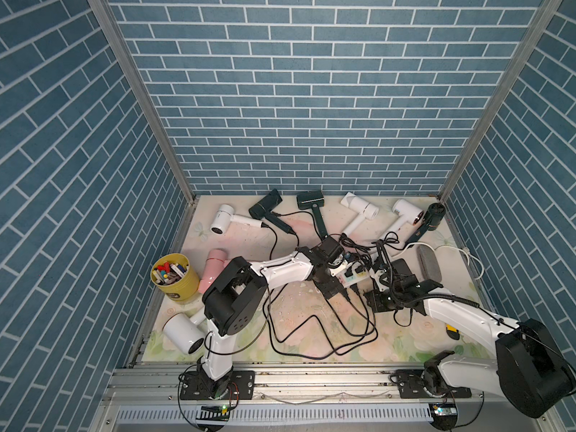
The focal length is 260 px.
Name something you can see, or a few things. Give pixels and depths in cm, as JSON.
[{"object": "dark green dryer angled nozzle", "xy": [262, 209], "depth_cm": 111.5}, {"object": "dark green dryer right corner", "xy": [431, 219], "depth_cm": 106.8}, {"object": "dark green dryer", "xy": [314, 199], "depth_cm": 114.1}, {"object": "white folding hair dryer", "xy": [366, 210], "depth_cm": 111.3}, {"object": "white glossy hair dryer", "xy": [406, 211], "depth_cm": 112.5}, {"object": "white hair dryer", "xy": [225, 215], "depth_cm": 109.3}]
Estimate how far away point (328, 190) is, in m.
1.245
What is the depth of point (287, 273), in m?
0.593
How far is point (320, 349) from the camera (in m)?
0.819
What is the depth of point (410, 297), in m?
0.642
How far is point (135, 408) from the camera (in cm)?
72.0
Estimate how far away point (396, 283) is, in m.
0.699
